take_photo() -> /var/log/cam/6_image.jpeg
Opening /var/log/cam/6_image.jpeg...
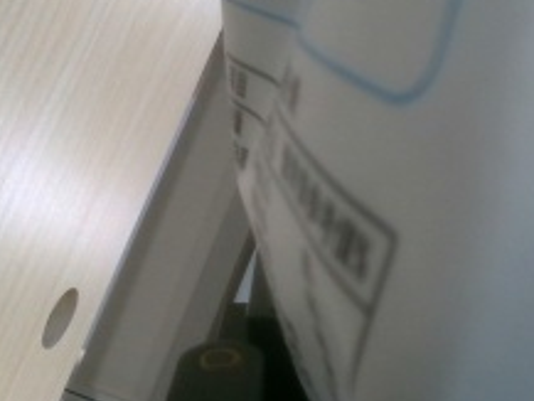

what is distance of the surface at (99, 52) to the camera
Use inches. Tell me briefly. Looks like 13.0 inches.
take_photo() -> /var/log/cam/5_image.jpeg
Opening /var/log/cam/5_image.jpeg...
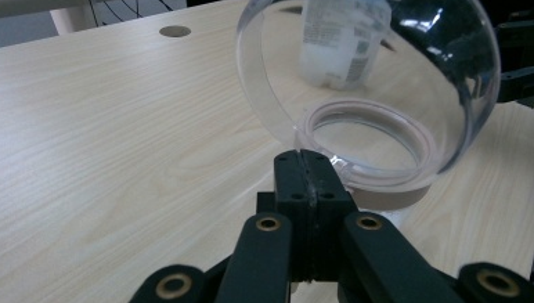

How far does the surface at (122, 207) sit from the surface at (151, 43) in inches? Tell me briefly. Close to 11.7 inches.
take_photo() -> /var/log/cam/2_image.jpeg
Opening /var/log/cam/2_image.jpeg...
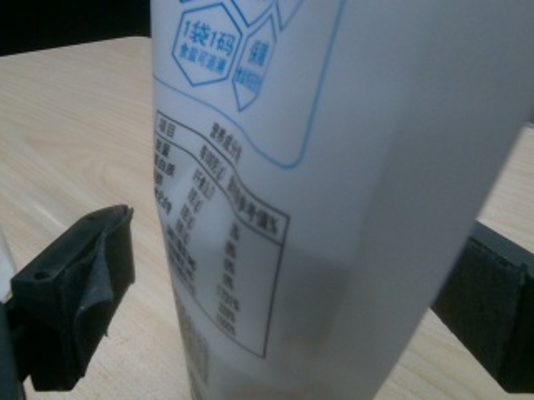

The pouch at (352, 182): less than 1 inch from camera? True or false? false
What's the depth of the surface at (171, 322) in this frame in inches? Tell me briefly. Estimated at 6.3 inches.
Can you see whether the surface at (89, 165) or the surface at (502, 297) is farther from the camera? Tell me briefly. The surface at (89, 165) sits farther back.
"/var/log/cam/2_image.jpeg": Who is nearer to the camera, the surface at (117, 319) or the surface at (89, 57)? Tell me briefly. Closer: the surface at (117, 319)
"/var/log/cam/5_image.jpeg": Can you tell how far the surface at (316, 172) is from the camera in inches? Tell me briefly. The depth is 3.9 inches.
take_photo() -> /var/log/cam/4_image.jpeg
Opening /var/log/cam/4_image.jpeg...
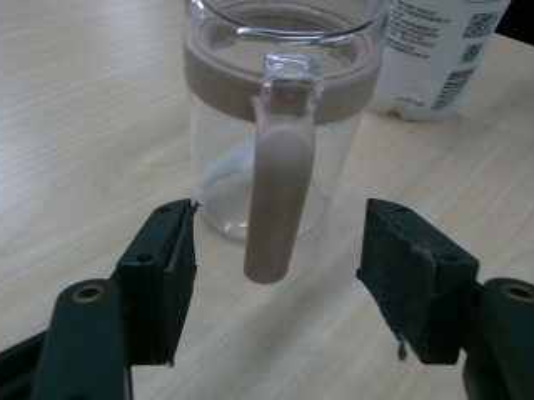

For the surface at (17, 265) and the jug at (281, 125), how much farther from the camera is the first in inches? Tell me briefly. About 2.0 inches further away.
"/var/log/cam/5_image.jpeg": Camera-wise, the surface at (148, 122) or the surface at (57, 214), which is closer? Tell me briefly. The surface at (57, 214) is nearer the lens.
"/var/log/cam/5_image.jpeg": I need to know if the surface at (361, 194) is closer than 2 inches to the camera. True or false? false
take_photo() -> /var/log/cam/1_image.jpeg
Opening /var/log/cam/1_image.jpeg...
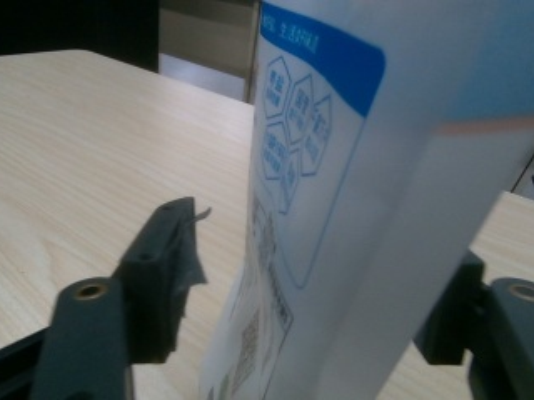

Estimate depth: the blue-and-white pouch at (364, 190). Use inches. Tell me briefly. Looks like 1.9 inches.
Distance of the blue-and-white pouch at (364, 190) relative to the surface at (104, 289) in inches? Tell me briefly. Approximately 2.0 inches.
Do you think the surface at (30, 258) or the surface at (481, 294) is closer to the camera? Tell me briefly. The closer one is the surface at (481, 294).
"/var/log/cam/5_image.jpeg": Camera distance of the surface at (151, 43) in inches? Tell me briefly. It's 17.4 inches away.
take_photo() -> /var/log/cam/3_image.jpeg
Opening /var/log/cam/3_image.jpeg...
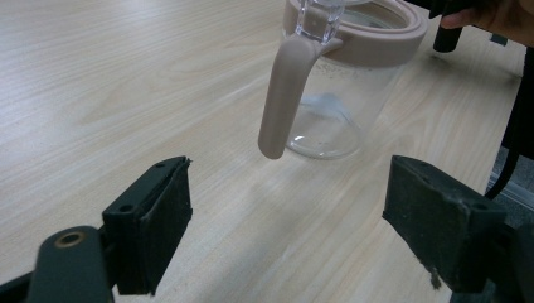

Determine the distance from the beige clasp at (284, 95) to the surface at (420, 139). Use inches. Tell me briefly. Close to 6.1 inches.
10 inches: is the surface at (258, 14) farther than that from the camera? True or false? true
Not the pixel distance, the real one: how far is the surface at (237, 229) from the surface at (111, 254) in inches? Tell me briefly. 3.7 inches
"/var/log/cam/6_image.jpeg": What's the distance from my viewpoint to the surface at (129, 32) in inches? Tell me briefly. It's roughly 14.3 inches from the lens.
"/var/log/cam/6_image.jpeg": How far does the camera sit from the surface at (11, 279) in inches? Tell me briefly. Approximately 12.0 inches.
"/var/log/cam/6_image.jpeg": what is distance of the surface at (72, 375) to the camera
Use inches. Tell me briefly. It's 18.1 inches away.
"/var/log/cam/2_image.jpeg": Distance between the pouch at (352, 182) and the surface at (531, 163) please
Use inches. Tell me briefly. ~13.5 inches
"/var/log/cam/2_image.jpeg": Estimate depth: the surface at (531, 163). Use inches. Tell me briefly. Maybe 12.3 inches.
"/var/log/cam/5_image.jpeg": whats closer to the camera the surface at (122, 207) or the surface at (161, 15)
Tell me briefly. the surface at (122, 207)
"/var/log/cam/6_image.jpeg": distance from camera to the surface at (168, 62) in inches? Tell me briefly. 17.9 inches, roughly.
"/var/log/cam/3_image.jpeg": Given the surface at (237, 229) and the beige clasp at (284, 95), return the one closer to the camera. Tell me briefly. The beige clasp at (284, 95) is in front.
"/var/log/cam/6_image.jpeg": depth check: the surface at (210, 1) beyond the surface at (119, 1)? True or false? true
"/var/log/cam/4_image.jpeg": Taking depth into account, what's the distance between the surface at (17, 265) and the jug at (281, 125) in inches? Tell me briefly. They're about 5.6 inches apart.
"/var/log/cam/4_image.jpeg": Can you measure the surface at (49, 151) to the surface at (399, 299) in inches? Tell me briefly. Roughly 8.7 inches in a straight line.
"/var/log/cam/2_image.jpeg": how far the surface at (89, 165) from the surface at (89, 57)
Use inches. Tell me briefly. 12.6 inches
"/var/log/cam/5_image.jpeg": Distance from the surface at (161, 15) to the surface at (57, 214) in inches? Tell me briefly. Roughly 16.3 inches in a straight line.
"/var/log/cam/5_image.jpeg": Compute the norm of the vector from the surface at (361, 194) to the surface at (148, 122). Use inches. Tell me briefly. Roughly 9.6 inches.
